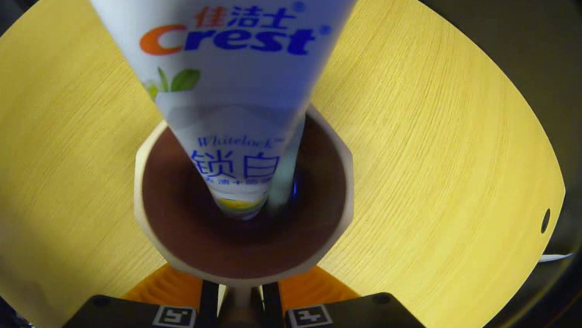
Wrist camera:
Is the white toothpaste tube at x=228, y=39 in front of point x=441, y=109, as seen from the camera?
yes
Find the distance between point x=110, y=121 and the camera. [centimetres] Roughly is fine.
17cm.
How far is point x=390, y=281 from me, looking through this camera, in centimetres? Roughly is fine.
Around 20cm.
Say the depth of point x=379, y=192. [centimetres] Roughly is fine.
Around 21cm.
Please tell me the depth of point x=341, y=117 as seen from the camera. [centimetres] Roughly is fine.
It's roughly 21cm from the lens.
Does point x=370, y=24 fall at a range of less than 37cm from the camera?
yes
